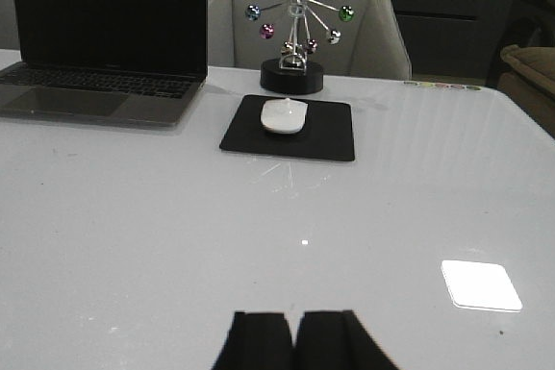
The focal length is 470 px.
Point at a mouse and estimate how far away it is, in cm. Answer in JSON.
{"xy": [282, 117], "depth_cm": 60.6}
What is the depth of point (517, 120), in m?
0.715
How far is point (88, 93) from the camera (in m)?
0.660
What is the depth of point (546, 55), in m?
1.404
